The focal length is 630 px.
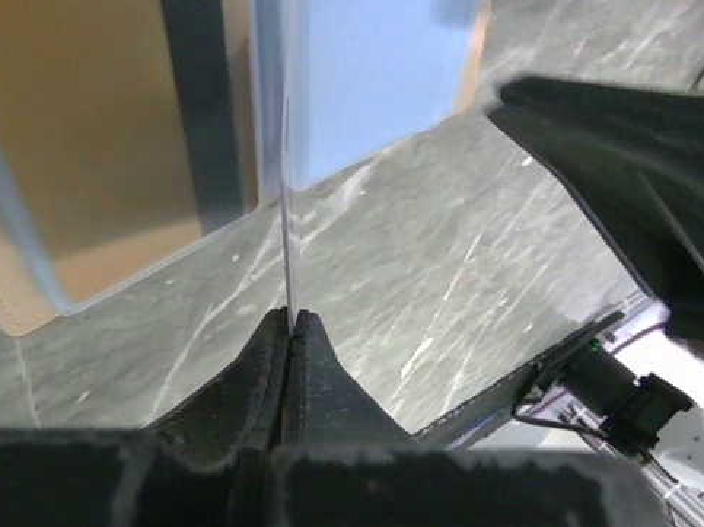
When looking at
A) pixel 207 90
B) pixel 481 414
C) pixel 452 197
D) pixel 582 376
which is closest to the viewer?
pixel 207 90

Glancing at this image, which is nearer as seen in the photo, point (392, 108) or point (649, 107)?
point (649, 107)

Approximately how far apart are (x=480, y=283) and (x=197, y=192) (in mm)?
243

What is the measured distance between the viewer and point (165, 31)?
116 millimetres

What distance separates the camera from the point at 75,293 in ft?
0.487

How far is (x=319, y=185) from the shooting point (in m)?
0.202

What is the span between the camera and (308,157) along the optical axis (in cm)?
17.0

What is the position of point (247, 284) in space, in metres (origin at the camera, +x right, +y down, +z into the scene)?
(-0.035, 0.007, 0.209)

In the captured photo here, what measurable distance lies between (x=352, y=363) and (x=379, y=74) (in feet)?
0.583

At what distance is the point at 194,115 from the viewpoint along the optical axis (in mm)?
134

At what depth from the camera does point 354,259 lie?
249 mm

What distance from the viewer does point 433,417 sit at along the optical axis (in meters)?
0.501

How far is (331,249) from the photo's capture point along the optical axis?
0.760 ft

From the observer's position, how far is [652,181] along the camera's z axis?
151 mm

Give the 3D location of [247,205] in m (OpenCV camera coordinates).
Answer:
(-0.028, -0.016, 0.168)

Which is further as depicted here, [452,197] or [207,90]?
[452,197]

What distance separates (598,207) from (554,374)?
542mm

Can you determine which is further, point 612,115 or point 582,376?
point 582,376

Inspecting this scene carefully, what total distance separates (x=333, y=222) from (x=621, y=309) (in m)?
0.635

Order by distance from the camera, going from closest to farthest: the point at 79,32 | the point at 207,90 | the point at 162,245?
the point at 79,32 → the point at 207,90 → the point at 162,245

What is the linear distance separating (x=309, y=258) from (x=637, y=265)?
106 millimetres

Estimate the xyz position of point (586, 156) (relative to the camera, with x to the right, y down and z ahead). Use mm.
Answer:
(57, -26, 156)

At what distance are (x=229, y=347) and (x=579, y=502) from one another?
203 mm
